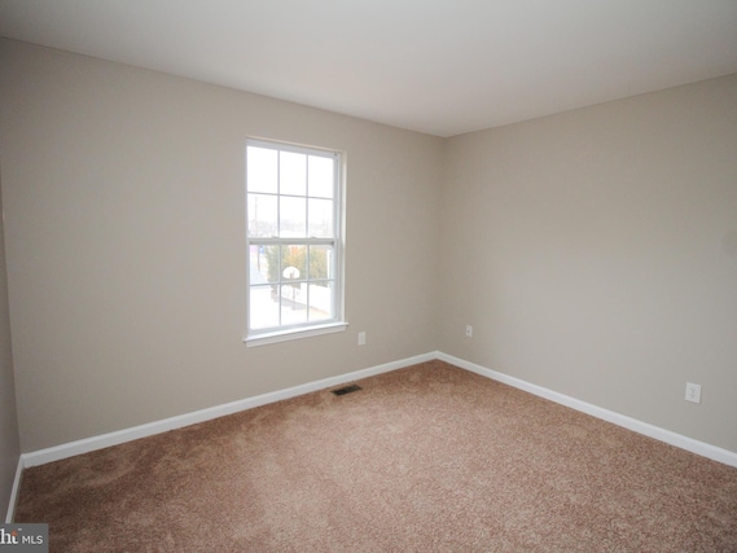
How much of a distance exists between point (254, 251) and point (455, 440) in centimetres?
204

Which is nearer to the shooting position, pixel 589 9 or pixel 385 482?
pixel 589 9

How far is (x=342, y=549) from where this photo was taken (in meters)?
1.81

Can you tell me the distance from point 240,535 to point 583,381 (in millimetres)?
2729

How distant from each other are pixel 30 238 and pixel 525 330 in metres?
3.65

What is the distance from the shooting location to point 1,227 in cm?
217

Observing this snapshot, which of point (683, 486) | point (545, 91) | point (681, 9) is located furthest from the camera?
point (545, 91)

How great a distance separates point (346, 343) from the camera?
3774mm

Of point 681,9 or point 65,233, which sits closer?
point 681,9

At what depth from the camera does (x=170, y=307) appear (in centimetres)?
279

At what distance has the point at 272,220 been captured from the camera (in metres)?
3.27

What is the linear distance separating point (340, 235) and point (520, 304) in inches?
69.4

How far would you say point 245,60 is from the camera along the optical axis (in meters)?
2.39

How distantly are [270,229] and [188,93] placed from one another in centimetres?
109

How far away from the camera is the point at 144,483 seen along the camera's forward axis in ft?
7.38

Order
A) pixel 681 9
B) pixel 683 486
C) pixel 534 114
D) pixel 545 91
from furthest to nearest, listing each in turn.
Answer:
1. pixel 534 114
2. pixel 545 91
3. pixel 683 486
4. pixel 681 9

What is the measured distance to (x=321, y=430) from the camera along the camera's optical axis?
288cm

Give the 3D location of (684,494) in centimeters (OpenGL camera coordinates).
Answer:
(175, -120, -222)

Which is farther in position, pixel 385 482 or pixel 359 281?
pixel 359 281

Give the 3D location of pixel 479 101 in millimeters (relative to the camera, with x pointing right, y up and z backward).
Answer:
(835, 1310, -3024)

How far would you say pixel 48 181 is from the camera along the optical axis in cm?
232

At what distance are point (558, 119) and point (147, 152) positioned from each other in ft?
10.1

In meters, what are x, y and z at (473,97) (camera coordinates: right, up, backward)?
(0.76, 1.30, -2.94)
